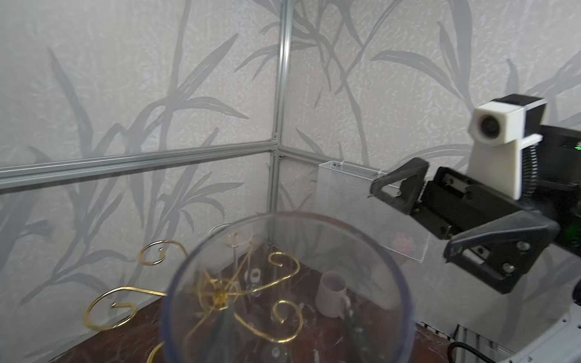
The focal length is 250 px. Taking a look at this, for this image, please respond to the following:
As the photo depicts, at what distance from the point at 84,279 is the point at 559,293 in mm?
1132

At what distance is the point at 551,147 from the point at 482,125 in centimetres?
9.0

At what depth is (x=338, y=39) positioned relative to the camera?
80.2cm

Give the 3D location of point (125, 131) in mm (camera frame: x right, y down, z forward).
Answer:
(-390, -110, 585)

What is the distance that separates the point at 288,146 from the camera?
0.994 m

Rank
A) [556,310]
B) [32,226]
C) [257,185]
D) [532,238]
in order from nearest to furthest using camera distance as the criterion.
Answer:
1. [532,238]
2. [32,226]
3. [556,310]
4. [257,185]

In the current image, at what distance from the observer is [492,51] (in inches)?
23.02

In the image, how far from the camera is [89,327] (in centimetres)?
61.9

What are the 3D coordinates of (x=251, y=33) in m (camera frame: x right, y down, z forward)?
(-0.126, -0.450, 0.800)

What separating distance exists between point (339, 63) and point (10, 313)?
100.1 cm

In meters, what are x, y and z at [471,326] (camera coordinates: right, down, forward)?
(0.523, 0.391, 0.714)

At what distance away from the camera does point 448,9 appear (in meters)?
0.619

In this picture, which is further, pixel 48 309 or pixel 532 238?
pixel 48 309

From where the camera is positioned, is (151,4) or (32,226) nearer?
(32,226)

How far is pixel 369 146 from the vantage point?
0.804m

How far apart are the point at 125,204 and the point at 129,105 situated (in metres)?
0.229

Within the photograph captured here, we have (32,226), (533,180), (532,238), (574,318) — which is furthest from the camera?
(32,226)

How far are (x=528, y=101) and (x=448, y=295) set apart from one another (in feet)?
2.311

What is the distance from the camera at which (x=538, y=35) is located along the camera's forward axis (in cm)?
53.6

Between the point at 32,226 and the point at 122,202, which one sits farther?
the point at 122,202

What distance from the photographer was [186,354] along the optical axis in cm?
9.9

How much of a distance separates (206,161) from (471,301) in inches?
34.35

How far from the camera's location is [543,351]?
1.340 feet
